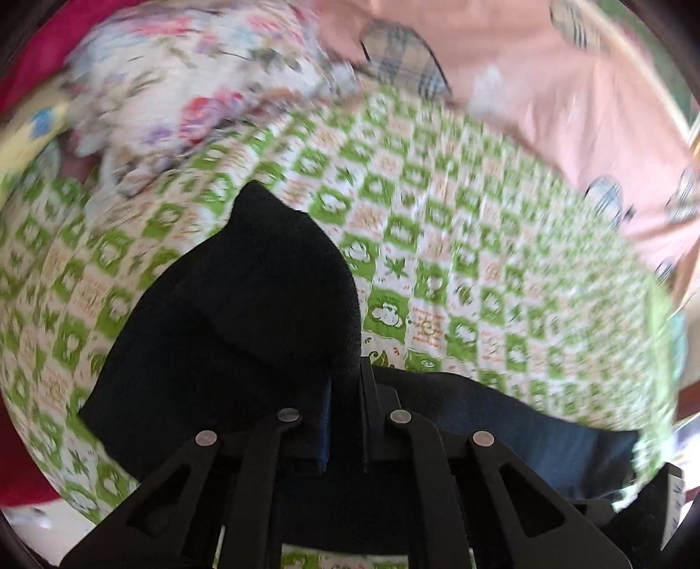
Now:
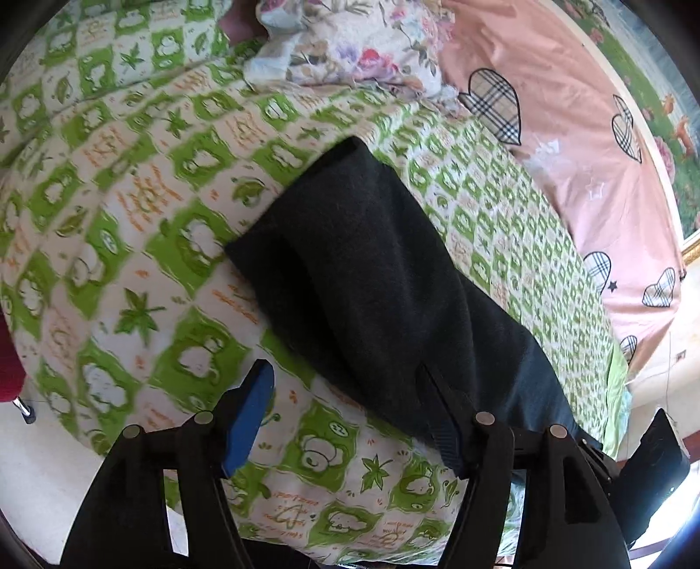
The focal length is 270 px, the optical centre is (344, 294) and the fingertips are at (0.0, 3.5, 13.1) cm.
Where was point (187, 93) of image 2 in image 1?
[49, 282]
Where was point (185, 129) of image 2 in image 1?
[56, 321]
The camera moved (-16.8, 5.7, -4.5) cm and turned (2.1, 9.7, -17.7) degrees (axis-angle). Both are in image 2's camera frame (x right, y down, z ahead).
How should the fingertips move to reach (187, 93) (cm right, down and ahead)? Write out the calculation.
Same point in image 1: (49, 282)
Lens distortion: too large to triangulate
Estimated depth ≈ 13.9 cm
Right of the camera ≈ -12.2 cm
Down from the camera ≈ -15.6 cm
From the fingertips = (right, down, depth) - fingertips = (-12.2, -15.6, 13.9) - (0.0, 3.5, 13.1) = (-12.2, -19.1, 0.8) cm
Between the fingers? no
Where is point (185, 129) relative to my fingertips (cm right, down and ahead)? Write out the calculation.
Same point in image 1: (56, 321)
Lens distortion: too large to triangulate
Estimated depth ≈ 13.4 cm
Right of the camera ≈ -10.8 cm
Down from the camera ≈ -11.2 cm
From the fingertips = (right, down, depth) - fingertips = (-10.8, -11.2, 13.4) - (0.0, 3.5, 13.1) = (-10.8, -14.7, 0.3) cm
Between the fingers? no
